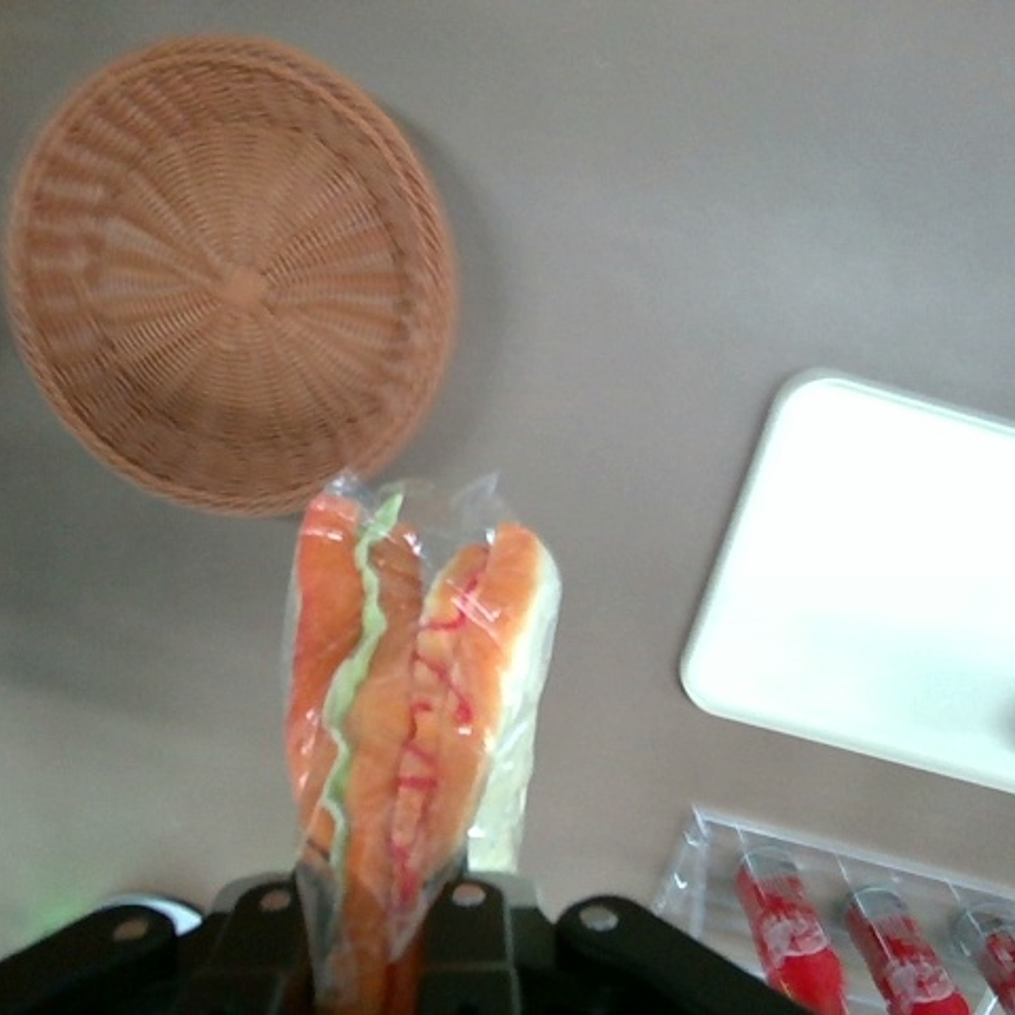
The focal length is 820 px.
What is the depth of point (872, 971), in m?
0.620
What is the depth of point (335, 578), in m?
0.181
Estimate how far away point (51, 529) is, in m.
0.622
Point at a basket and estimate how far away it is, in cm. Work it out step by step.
Location: (233, 290)
Edge pixels: (34, 373), (425, 178)
Size in the image = sqrt((425 - 34)**2 + (373 - 178)**2) = 437 px
Physical size ~ 28.9 cm
Distance from the camera = focal length * physical size / size in the image = 820 * 28.9 / 437 = 54.2 cm
